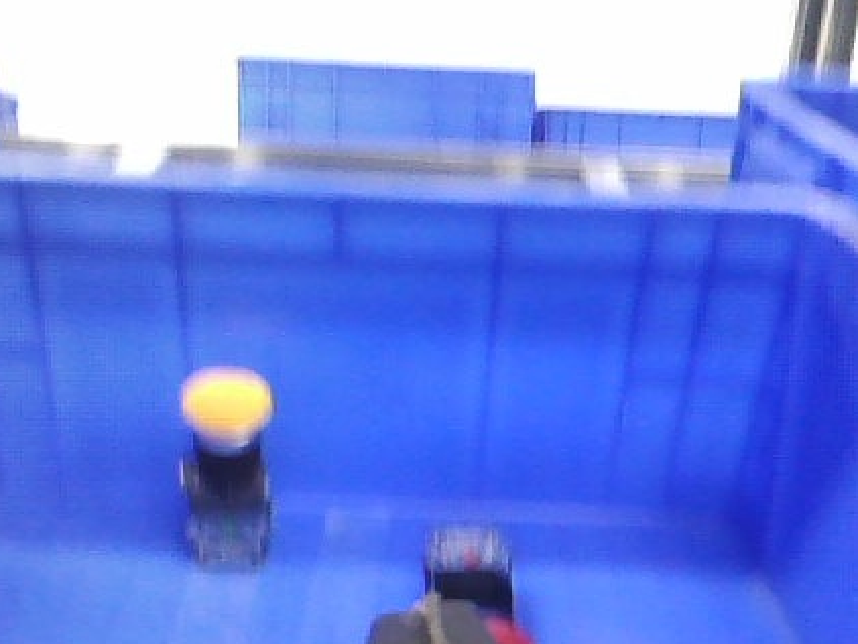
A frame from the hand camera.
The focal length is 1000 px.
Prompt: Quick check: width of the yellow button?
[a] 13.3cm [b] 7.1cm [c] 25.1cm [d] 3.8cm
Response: [d] 3.8cm

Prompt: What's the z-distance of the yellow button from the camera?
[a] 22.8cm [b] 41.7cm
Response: [b] 41.7cm

